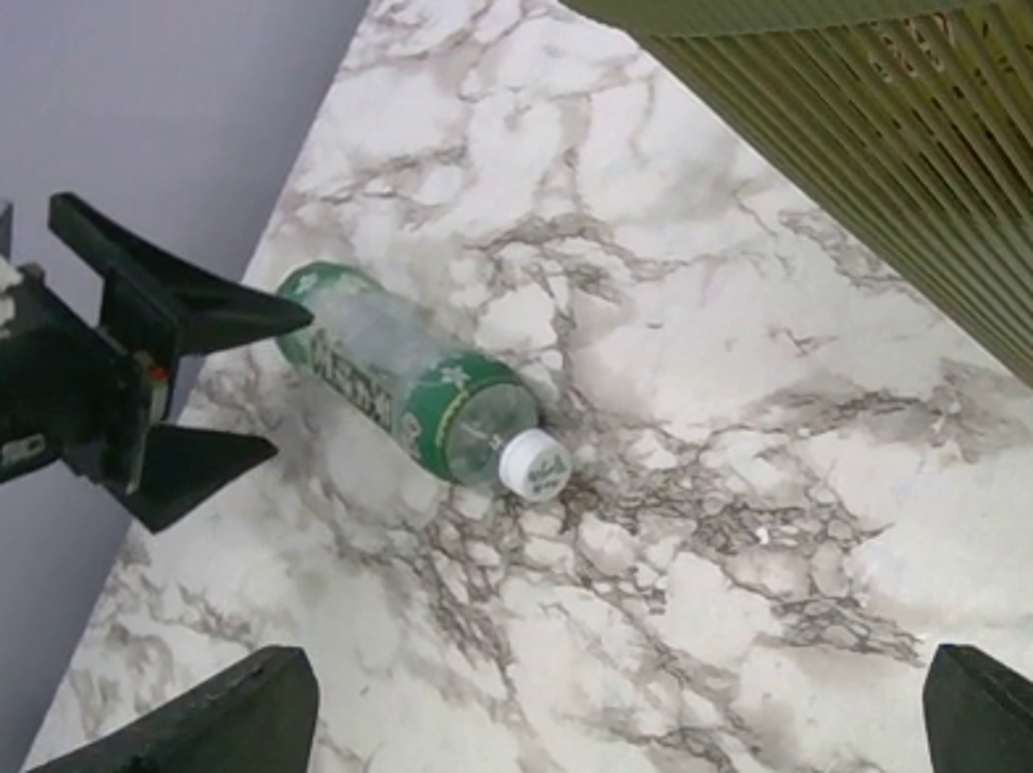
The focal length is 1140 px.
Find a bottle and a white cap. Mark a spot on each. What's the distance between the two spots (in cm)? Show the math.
Bottle: pixel (429, 385), depth ≈ 53.4 cm
White cap: pixel (537, 461), depth ≈ 51.2 cm
Offset in the image plane ≈ 6.5 cm
Depth offset = 53.4 − 51.2 = 2.2 cm
Distance = √(offset in the image plane² + depth offset²) = √(6.5² + 2.2²) = 6.9 cm
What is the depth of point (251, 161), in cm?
78.9
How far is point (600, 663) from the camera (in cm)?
51.9
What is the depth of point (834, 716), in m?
0.45
